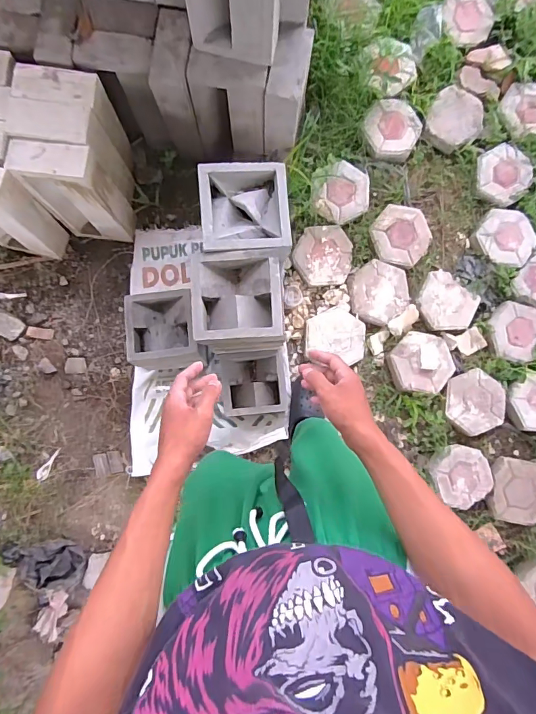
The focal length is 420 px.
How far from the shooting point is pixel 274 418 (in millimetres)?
1408

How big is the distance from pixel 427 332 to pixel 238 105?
90.6 cm

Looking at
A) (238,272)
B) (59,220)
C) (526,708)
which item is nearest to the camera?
(526,708)

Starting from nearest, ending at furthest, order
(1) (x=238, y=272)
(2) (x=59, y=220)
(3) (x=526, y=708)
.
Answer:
(3) (x=526, y=708)
(1) (x=238, y=272)
(2) (x=59, y=220)

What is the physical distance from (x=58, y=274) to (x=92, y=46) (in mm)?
675

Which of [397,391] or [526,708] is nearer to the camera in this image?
[526,708]

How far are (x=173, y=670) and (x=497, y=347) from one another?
4.634 ft

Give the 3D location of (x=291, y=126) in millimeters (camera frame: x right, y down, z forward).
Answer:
(67, -643, 1167)

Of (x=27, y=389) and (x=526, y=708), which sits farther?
(x=27, y=389)

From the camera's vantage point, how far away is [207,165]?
95.0 cm

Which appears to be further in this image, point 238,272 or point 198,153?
point 198,153

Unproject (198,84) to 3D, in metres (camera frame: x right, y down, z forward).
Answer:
(-0.180, -0.708, 1.095)

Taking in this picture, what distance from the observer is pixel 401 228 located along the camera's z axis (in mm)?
1387

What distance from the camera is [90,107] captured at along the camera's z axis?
106.2 centimetres

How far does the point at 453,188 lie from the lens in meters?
1.423

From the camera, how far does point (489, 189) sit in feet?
4.580

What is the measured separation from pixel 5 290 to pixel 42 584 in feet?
3.047

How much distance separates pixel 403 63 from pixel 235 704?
5.335 feet

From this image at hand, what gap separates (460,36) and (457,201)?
53.9 centimetres

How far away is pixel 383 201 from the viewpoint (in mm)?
1406

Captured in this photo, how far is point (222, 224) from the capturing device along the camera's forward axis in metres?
0.966

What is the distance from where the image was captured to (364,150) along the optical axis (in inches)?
54.69

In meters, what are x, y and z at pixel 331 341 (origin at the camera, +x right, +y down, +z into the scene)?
(0.210, -0.051, 1.379)
